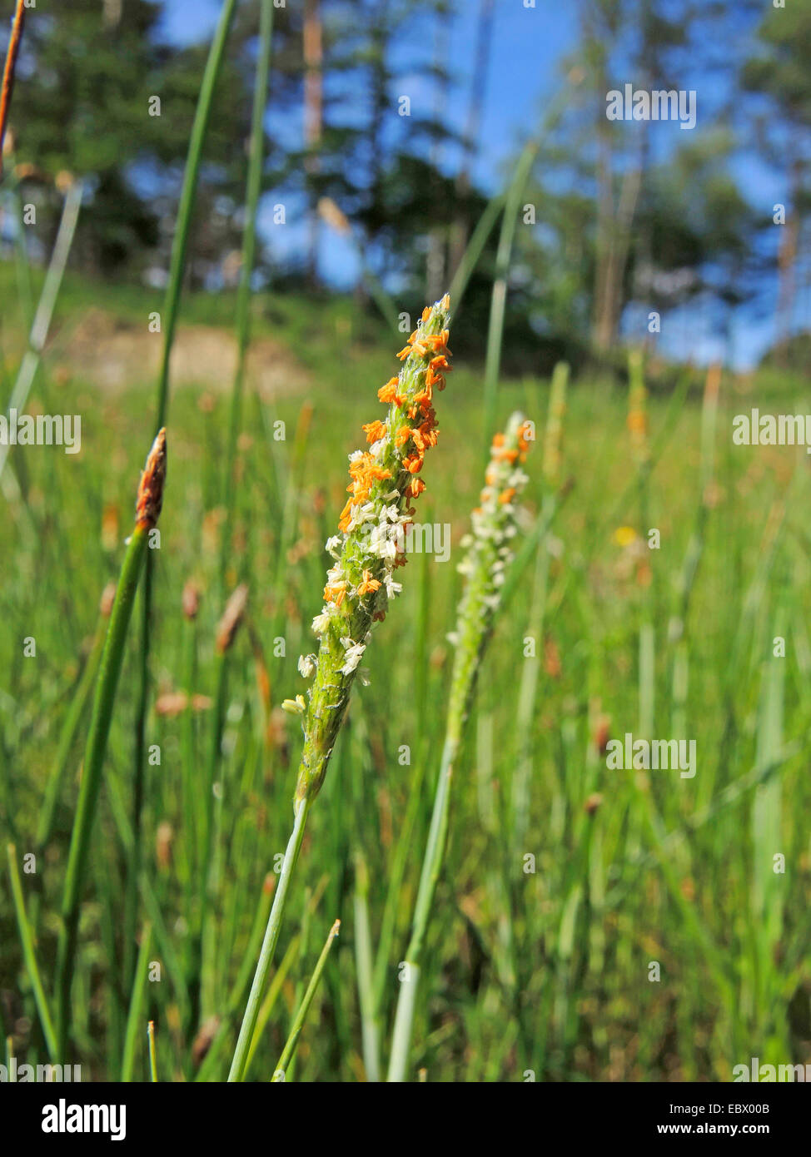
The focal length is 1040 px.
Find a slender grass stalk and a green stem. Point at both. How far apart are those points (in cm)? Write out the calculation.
Slender grass stalk: pixel (361, 590), depth ≈ 10.3 cm
Green stem: pixel (92, 771), depth ≈ 11.8 cm
Gap in the image plane ≈ 3.7 cm
Depth gap = 11.8 - 10.3 = 1.5 cm
Total distance = sqrt(gap in the image plane^2 + depth gap^2) = sqrt(3.7^2 + 1.5^2) = 4.0 cm
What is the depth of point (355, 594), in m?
0.10
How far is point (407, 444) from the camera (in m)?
0.10
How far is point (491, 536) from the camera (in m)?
0.14
